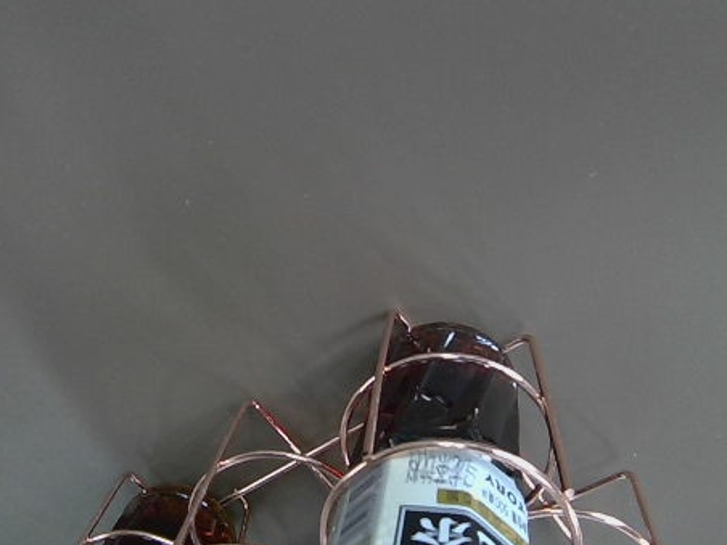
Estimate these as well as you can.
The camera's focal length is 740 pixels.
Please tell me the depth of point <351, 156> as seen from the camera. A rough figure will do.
Point <351, 156> sits about 31 centimeters away.

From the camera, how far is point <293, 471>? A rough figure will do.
Maybe 38 centimeters.

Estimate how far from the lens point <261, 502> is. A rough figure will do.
Roughly 39 centimeters from the viewpoint.

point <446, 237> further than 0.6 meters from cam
no

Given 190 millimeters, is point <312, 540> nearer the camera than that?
no

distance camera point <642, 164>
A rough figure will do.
About 30 centimeters from the camera.

